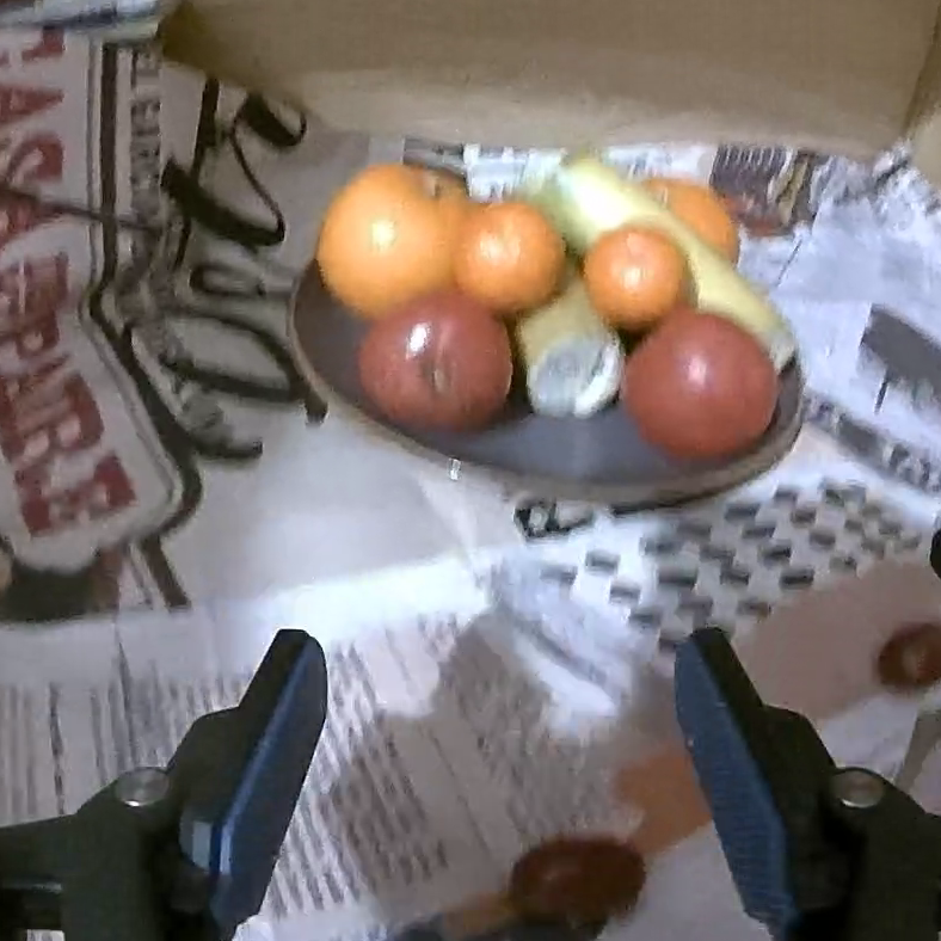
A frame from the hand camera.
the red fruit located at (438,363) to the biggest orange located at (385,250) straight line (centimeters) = 6
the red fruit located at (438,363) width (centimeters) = 5
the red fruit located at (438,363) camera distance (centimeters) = 21
